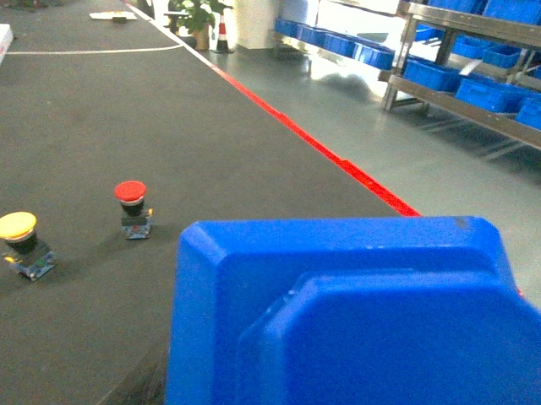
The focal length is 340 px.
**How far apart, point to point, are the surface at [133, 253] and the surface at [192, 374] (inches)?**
Roughly 17.0 inches.

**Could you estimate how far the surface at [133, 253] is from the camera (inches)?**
Roughly 18.1 inches.

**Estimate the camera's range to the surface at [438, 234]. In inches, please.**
Roughly 2.9 inches.

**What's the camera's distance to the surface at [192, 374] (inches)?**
Roughly 2.7 inches.

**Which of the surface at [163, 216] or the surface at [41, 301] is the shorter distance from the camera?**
The surface at [41, 301].

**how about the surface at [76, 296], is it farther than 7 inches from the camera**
Yep.

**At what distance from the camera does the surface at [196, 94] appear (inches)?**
Roughly 38.5 inches.

